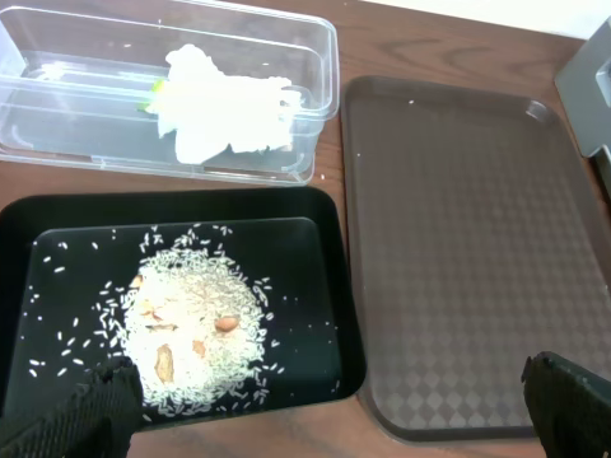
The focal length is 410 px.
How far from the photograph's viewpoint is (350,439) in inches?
12.58

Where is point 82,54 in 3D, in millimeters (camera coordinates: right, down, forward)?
(-228, -179, 435)

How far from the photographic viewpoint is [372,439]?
0.321 meters

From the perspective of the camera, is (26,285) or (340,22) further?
(340,22)

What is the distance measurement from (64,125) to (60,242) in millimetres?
101

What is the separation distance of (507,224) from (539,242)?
0.128 feet

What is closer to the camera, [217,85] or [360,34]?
[217,85]

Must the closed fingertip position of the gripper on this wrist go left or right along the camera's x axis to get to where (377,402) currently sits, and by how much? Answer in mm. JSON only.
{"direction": "right", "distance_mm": 54}

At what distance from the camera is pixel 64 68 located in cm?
44.6

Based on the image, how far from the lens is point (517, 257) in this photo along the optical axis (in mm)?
422

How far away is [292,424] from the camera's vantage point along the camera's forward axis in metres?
0.320

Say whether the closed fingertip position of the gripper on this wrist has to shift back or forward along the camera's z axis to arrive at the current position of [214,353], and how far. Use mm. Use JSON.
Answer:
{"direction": "forward", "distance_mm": 239}

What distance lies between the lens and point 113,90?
324 millimetres

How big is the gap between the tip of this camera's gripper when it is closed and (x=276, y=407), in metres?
0.254

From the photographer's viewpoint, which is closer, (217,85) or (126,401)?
(126,401)

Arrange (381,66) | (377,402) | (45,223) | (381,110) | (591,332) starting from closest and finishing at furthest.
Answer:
(377,402) < (45,223) < (591,332) < (381,110) < (381,66)

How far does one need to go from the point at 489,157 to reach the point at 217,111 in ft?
1.074

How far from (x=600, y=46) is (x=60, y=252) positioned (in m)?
0.653

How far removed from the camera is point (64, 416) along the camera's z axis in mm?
73

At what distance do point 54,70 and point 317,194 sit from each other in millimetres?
311

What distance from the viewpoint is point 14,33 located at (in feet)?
1.338

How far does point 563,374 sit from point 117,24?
1.525 ft

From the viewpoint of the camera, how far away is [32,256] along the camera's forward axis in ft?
1.168

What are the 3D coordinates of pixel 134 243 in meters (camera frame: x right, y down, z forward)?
(-0.150, 0.013, 0.373)

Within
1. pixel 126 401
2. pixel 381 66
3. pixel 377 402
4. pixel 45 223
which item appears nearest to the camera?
pixel 126 401

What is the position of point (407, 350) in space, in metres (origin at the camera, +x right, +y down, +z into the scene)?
(0.091, 0.107, 0.360)

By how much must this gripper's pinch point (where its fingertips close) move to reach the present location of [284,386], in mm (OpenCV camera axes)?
(-21, 92, 238)
